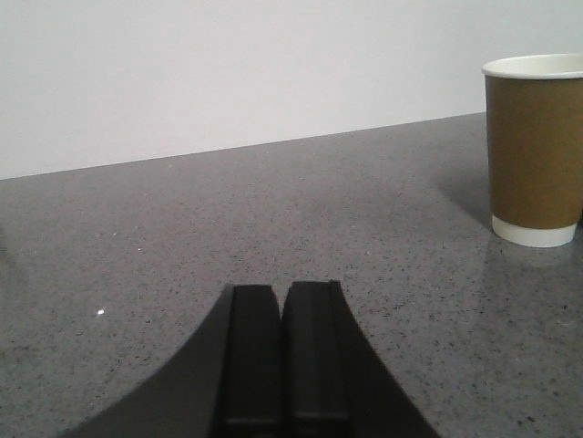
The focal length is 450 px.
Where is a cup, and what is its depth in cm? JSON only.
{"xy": [533, 91], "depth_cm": 29.5}
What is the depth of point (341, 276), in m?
0.33
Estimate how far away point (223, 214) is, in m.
0.46
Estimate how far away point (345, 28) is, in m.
0.66
